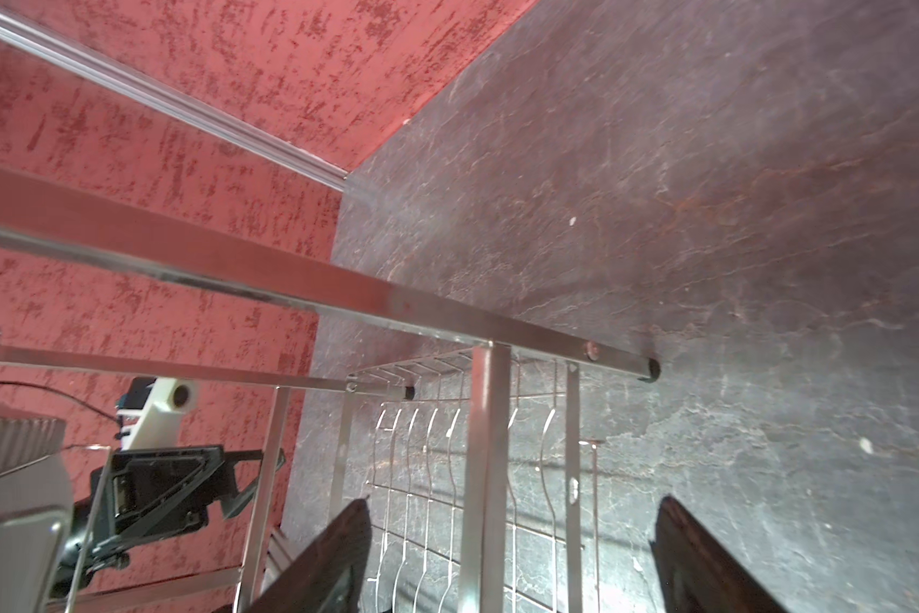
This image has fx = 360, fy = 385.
Operator: Straight-line distance, gripper fingertips to the frame bar at (482,557) (cm)?
Robot: 4.8
